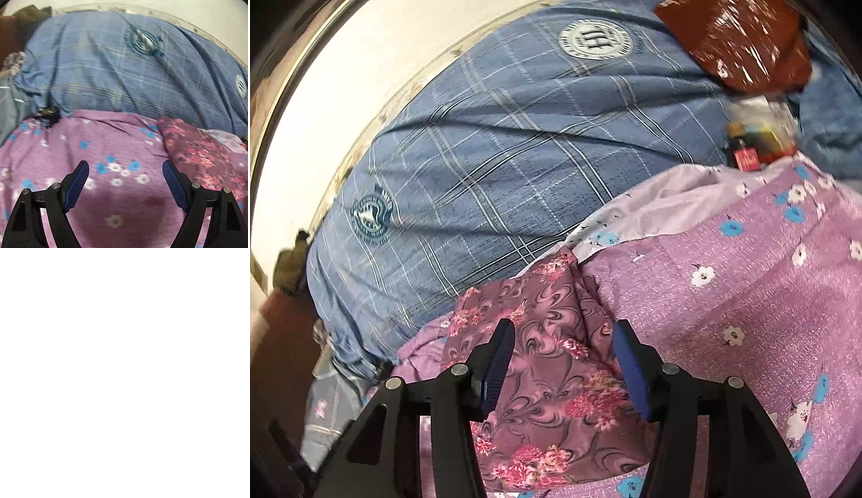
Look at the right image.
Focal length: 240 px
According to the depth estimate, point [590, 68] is 10.7 inches from the camera.
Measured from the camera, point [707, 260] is 7.4 inches away.
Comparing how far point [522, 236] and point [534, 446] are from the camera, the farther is point [522, 236].
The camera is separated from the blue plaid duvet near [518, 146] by 12.4 inches.
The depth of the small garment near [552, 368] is 7.3 inches.
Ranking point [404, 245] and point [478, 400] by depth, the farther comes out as point [404, 245].
